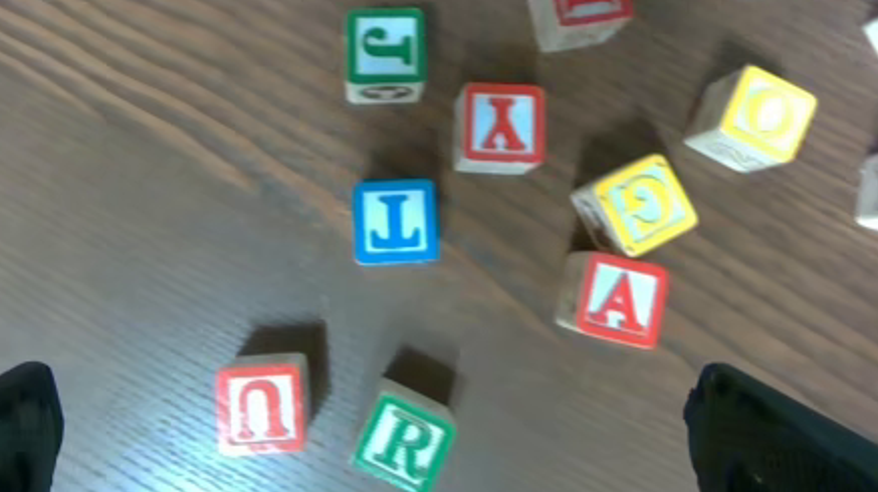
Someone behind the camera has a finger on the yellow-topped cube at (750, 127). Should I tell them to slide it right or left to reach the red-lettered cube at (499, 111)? Left.
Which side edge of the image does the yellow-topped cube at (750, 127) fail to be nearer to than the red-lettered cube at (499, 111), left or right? Left.
